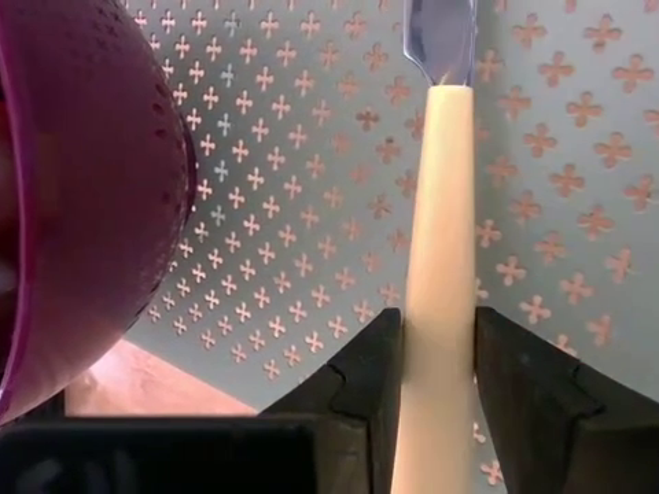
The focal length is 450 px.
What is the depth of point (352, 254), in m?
0.13
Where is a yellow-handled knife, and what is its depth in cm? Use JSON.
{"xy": [438, 206], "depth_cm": 10.1}
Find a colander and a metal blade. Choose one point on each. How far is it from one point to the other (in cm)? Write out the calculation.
Colander: at (76, 206), depth ≈ 8.9 cm
Metal blade: at (434, 34), depth ≈ 10.8 cm
Difference in the image plane ≈ 8.6 cm
Depth difference = 10.8 − 8.9 = 1.9 cm
Total distance = √(difference in the image plane² + depth difference²) = √(8.6² + 1.9²) = 8.8 cm
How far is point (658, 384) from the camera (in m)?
0.10
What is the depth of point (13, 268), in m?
0.09
